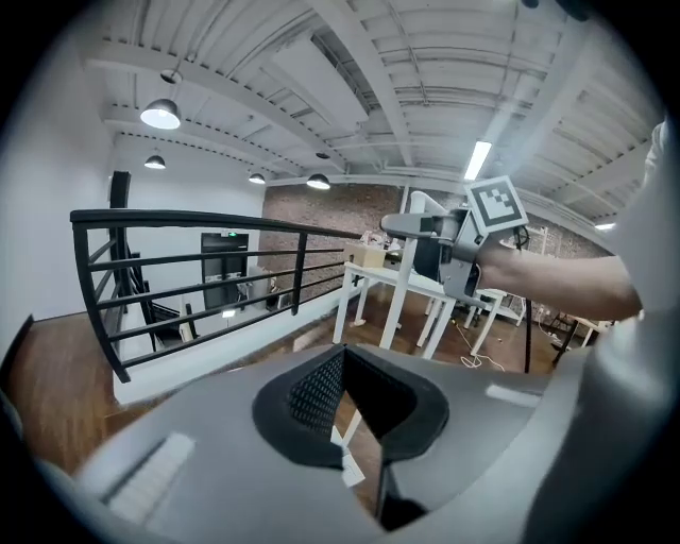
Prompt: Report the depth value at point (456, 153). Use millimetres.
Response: 2419 millimetres.

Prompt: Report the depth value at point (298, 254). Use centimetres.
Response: 138.5 centimetres.

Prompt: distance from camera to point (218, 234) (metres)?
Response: 4.946 metres.

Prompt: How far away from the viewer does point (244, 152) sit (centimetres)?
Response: 336.3 centimetres.

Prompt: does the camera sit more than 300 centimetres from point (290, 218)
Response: Yes.

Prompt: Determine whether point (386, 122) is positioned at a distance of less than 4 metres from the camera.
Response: Yes.

